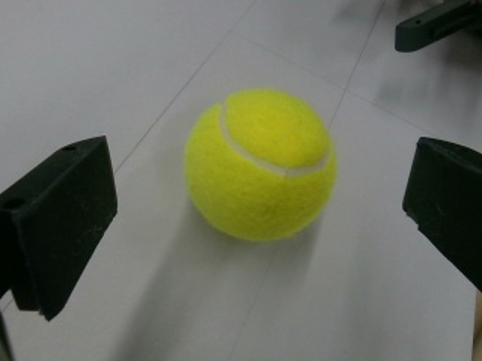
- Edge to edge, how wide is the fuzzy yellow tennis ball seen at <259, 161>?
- I'd put it at 6.0 cm.
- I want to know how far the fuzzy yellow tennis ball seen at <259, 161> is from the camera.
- Its depth is about 11.7 cm.
